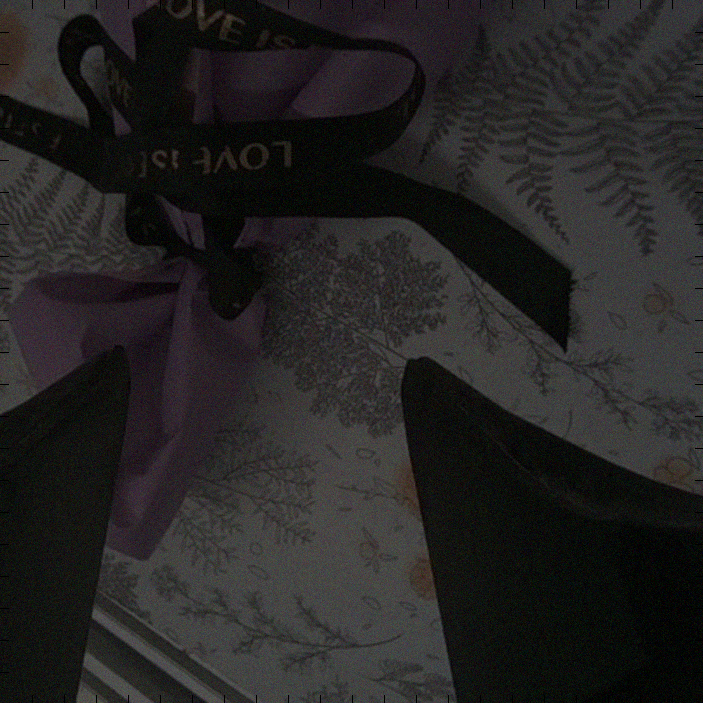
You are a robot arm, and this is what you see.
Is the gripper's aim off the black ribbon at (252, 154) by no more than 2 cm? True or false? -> false
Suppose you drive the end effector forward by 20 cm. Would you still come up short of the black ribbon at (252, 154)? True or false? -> false
